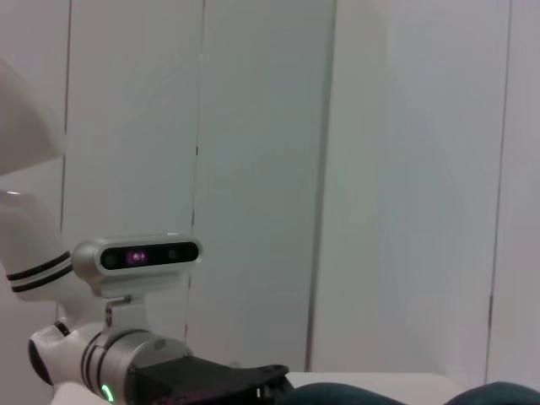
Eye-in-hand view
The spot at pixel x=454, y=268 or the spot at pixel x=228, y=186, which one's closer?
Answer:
The spot at pixel x=454, y=268, by the look of it.
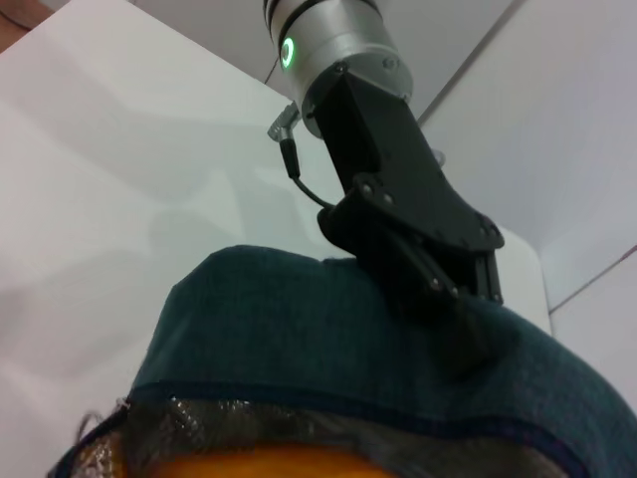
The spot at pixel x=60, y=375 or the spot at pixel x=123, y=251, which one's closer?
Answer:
The spot at pixel x=60, y=375, by the look of it.
